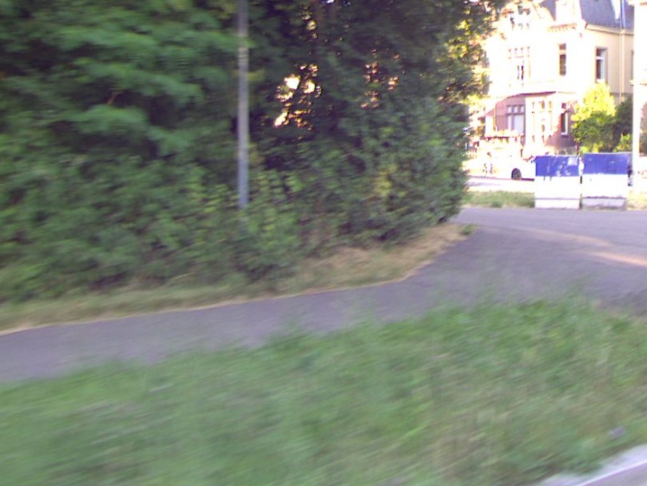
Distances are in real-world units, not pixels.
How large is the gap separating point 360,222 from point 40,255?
3850mm

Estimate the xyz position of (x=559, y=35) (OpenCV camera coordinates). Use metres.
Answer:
(16.62, -13.97, 58.21)

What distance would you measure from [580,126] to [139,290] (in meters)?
49.5

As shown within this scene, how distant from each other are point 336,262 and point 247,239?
4.29ft

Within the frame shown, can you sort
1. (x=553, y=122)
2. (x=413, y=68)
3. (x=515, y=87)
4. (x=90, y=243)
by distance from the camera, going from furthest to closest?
(x=515, y=87) > (x=553, y=122) > (x=413, y=68) > (x=90, y=243)

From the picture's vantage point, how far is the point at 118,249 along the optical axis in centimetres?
812

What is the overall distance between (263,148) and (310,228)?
2.53 meters

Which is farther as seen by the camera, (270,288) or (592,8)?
(592,8)

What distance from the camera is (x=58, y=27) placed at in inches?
300

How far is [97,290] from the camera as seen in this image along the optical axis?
8270 mm

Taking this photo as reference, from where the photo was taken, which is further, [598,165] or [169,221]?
[598,165]

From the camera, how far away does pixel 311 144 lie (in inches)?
425

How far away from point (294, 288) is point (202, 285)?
0.92 metres

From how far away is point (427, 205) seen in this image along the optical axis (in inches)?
539

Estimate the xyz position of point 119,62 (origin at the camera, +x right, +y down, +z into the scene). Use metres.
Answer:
(-1.83, -1.58, 7.91)

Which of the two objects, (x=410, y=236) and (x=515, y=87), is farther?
(x=515, y=87)

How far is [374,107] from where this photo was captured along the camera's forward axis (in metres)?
10.6

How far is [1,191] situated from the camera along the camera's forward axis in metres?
7.92

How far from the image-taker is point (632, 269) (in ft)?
31.7

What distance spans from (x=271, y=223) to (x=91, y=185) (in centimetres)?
180

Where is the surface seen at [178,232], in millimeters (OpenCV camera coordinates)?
(-1400, -110, 8652)

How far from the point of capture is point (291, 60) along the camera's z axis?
11634 millimetres

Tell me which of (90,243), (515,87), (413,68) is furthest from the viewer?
(515,87)
